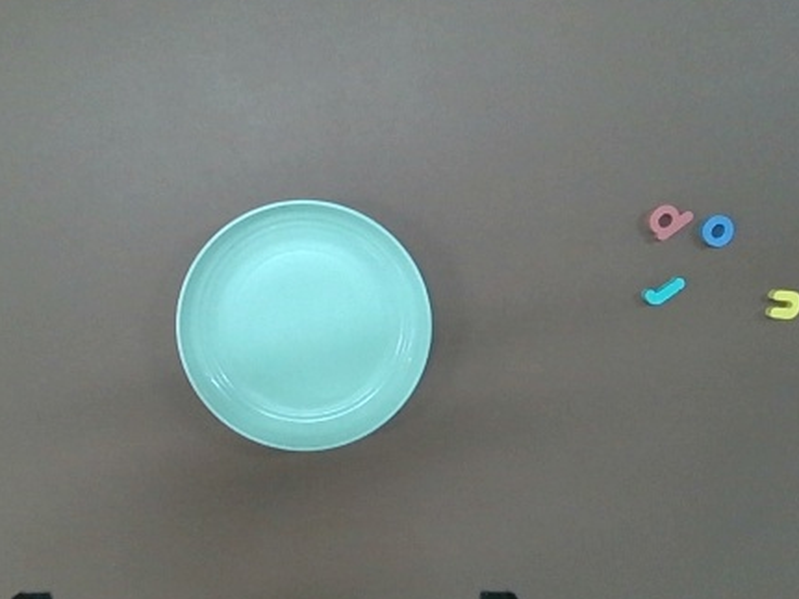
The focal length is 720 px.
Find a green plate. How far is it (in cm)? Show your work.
Position in the image: (304, 310)
Edges: (177, 325), (431, 325)
Apparent span = 431 - 177 = 254 px
True span: about 19.7 cm
Depth = focal length * true span / apparent span = 720 * 19.7 / 254 = 55.8 cm
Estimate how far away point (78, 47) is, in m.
0.542
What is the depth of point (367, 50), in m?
0.547
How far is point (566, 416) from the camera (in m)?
0.600
